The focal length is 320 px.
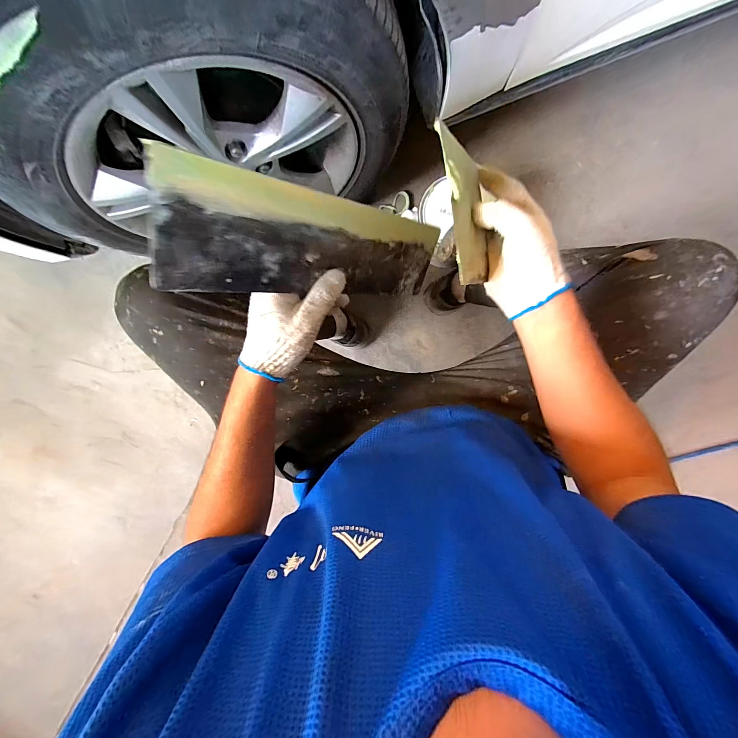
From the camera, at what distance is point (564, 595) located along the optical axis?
6.77 inches

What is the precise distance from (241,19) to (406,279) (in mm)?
300

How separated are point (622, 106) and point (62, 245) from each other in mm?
1281

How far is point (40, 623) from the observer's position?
1.156 metres

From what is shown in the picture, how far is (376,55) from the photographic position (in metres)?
0.398

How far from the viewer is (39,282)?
90.1 cm

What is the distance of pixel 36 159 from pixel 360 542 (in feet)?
1.866

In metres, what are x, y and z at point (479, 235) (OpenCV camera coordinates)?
(0.120, -0.144, 0.345)

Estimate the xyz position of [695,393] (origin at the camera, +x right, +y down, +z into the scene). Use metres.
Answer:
(0.882, 0.065, 0.864)

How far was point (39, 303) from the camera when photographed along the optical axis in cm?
91.9

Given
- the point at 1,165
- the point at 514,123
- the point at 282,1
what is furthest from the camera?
the point at 514,123

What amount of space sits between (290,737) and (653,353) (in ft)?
1.630

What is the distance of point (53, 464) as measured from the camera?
102.4cm

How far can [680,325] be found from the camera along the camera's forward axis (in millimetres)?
382

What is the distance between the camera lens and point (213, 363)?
41.4cm

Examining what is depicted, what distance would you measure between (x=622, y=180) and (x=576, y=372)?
772mm

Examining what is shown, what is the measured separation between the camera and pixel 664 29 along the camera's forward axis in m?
0.545

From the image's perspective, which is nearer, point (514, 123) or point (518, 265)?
point (518, 265)

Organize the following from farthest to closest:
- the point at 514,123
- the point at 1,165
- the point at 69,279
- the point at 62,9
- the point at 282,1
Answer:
the point at 69,279 → the point at 514,123 → the point at 1,165 → the point at 282,1 → the point at 62,9

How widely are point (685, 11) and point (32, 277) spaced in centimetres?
155.4

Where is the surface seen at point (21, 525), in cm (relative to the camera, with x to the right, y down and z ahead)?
(-122.3, 55.1, 112.6)

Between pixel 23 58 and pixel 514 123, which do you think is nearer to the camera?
pixel 23 58
